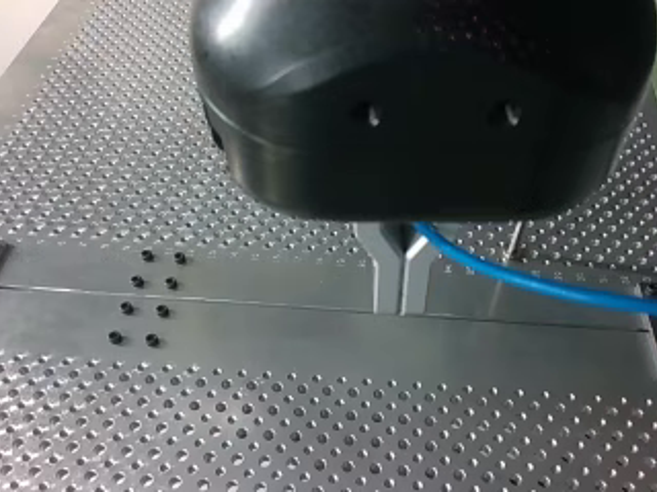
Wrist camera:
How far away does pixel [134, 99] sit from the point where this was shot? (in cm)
74.8cm
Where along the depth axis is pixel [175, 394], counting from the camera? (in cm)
48.5cm
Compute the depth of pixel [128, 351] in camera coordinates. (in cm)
51.3cm
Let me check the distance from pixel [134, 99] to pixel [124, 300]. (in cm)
30.1cm
